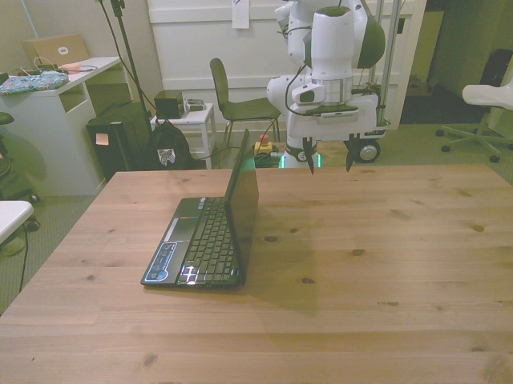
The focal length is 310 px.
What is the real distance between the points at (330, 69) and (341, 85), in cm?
3.8
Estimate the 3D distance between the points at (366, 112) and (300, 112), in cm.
14.5
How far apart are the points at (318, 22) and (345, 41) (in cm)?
6.4
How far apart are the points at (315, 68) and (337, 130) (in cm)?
14.1
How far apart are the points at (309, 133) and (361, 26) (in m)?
0.25
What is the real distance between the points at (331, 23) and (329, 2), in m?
0.26
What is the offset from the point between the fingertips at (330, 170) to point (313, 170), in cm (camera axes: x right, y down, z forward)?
-4.5, 0.3, -1.1
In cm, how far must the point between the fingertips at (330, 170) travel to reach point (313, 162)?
5.3
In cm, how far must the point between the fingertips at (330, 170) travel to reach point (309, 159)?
6.4
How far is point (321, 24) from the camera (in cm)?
59.8
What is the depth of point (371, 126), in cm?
69.7
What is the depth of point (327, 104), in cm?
66.7
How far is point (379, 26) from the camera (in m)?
0.67
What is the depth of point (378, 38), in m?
0.67
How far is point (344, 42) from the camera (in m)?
0.60
